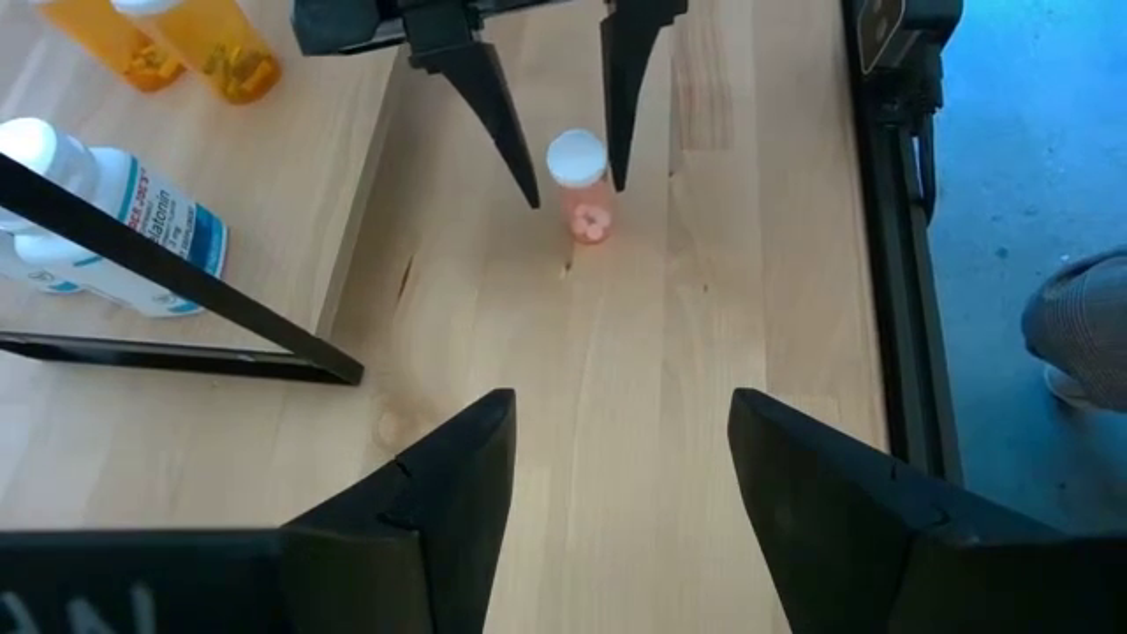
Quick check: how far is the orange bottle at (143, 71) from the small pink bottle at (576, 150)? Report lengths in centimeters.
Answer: 25.5 cm
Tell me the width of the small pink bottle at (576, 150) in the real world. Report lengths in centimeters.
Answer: 2.1 cm
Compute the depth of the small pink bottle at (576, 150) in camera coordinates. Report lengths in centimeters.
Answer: 24.7 cm
